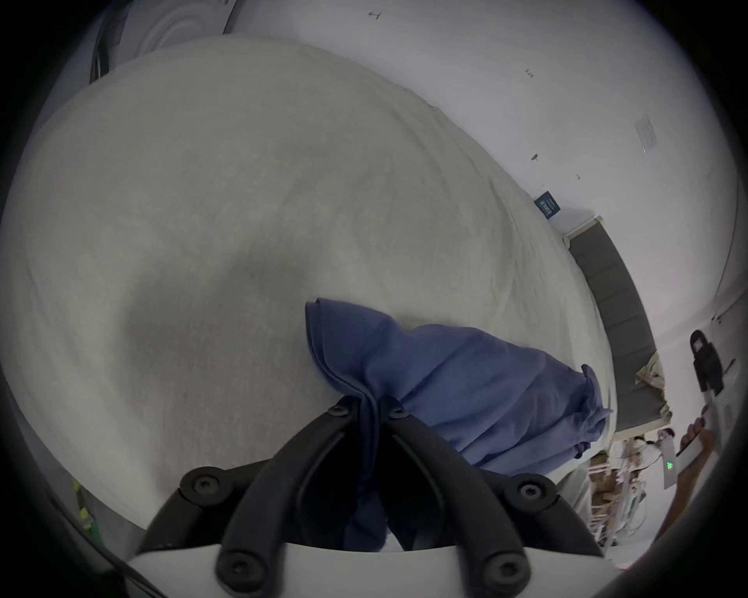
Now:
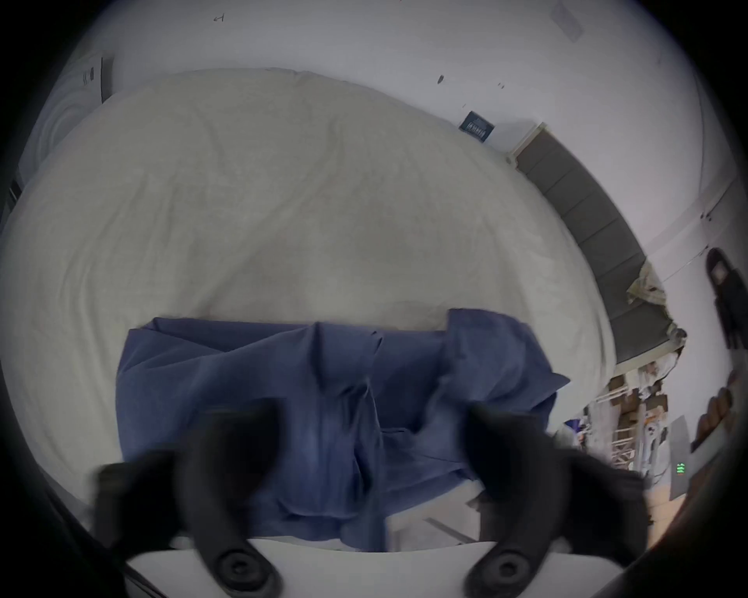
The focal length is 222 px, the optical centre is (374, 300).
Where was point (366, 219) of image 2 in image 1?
[532, 287]
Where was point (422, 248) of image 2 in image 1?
[549, 316]
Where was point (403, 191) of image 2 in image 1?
[537, 268]
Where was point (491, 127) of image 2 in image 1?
[557, 209]
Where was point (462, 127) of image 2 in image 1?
[536, 202]
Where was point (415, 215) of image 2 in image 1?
[544, 290]
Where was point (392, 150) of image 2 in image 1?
[524, 227]
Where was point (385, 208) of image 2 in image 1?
[535, 281]
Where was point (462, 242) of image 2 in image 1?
[559, 316]
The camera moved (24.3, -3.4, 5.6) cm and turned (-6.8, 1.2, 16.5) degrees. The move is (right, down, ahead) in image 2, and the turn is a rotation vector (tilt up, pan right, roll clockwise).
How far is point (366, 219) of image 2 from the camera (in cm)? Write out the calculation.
Same point in image 1: (532, 287)
Lens distortion: too large to triangulate
Estimated depth ≈ 25.0 cm
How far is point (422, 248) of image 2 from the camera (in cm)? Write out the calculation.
Same point in image 1: (549, 316)
Lens distortion: too large to triangulate
Estimated depth ≈ 27.1 cm
